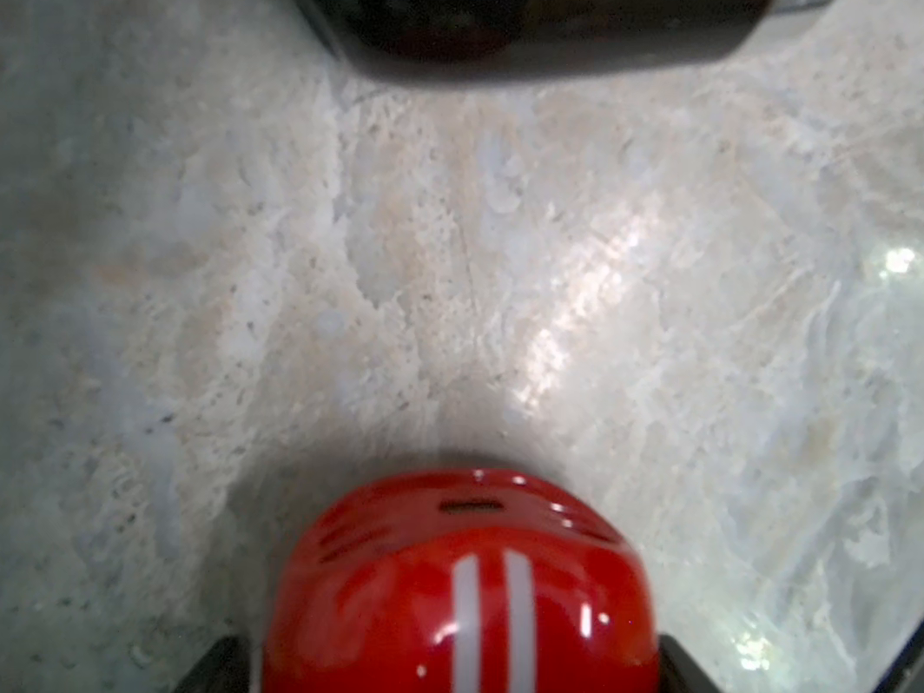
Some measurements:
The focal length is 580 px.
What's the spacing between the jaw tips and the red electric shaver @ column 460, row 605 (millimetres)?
Approx. 34 mm
